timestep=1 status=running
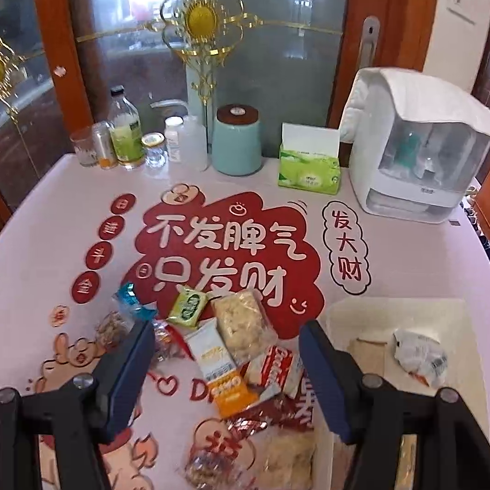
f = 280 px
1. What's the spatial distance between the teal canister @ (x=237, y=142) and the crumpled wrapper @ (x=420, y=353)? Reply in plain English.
Approximately 49.0 centimeters.
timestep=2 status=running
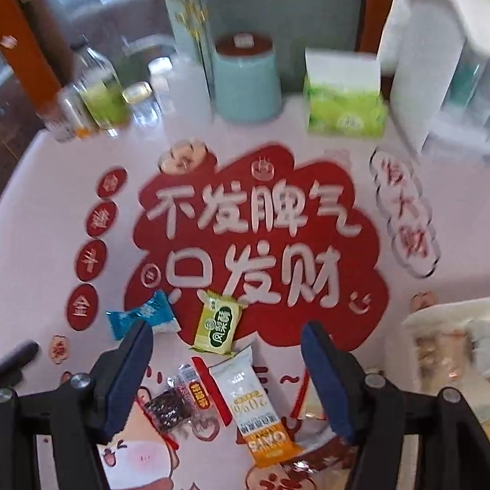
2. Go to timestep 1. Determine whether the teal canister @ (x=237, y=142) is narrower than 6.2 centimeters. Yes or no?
No
